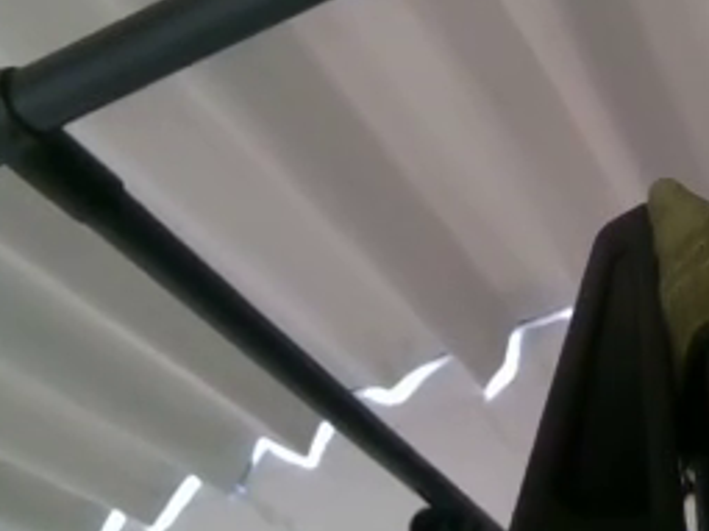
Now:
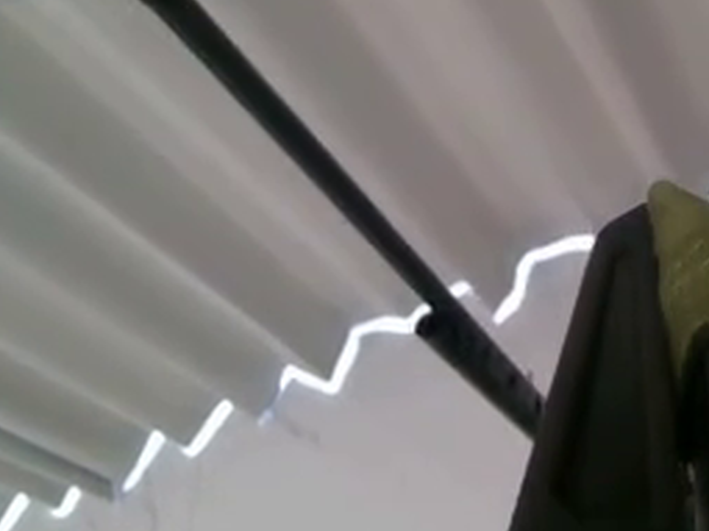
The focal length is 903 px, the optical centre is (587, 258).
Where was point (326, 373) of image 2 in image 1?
[303, 447]
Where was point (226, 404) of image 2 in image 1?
[193, 480]
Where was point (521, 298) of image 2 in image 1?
[513, 370]
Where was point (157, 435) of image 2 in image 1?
[116, 514]
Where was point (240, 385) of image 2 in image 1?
[208, 459]
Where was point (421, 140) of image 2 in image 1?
[408, 216]
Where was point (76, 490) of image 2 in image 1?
out of view
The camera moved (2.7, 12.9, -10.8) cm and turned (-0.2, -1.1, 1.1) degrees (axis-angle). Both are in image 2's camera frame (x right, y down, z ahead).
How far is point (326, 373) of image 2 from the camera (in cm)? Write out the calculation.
Same point in image 1: (303, 447)
Lens distortion: small
Without the rotation = (303, 447) rotated by (0.2, 1.1, -1.1) degrees = (326, 448)
Parallax in y = 448 - 373 = 75 px
Pixels from centre = 448 - 258 = 190 px
Depth = (focal length * move down - pixels from centre * move ahead) / parallax = (903 * 12.9 - 190 * (-10.8)) / 75 = (11648.7 - (-2052)) / 75 = 13700.7 / 75 = 182.7 cm
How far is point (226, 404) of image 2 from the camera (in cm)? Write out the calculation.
Same point in image 1: (193, 480)
Lens distortion: small
Without the rotation = (193, 480) rotated by (0.2, 1.1, -1.1) degrees = (218, 482)
Parallax in y = 482 - 404 = 78 px
Pixels from centre = 482 - 258 = 224 px
Depth = (focal length * move down - pixels from centre * move ahead) / parallax = (903 * 12.9 - 224 * (-10.8)) / 78 = (11648.7 - (-2419.2)) / 78 = 14067.9 / 78 = 180.4 cm
